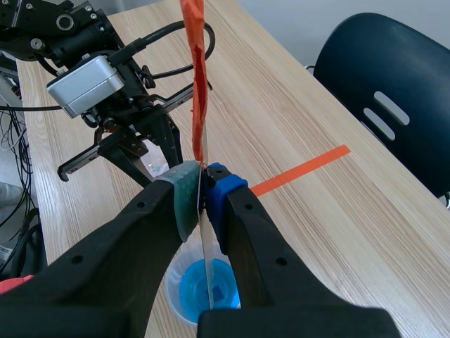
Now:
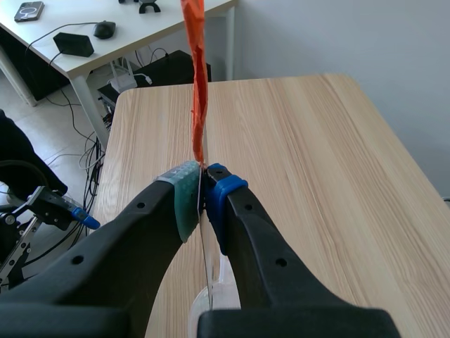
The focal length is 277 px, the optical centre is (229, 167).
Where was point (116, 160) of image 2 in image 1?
[34, 98]
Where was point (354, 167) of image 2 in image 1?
[232, 53]
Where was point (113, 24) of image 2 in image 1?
out of view
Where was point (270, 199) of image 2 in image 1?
[171, 90]
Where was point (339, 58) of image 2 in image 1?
out of view
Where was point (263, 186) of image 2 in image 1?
[164, 83]
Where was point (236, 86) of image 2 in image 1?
[125, 17]
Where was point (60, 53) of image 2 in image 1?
out of view
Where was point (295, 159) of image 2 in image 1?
[186, 59]
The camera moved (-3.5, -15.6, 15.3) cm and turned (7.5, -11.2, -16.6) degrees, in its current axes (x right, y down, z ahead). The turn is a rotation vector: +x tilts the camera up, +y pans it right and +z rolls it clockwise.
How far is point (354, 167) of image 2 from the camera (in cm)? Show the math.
In image 1: (232, 53)
Lens distortion: small
Without the rotation = (232, 53) rotated by (-7.5, 11.2, 16.6) degrees = (312, 103)
Shift in y = 103 − 167 = -64 px
Pixels from centre = 103 − 167 = -64 px
Depth = (focal length × move down − pixels from centre × move ahead) / shift = (277 × (-15.6) − (-64) × 15.3) / (-64) = (-4321.2 − (-979.2)) / (-64) = -3342 / (-64) = 52.2 cm
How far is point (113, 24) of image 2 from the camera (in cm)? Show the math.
In image 1: out of view, so can't triangulate
Depth by eye ≈ 87.7 cm
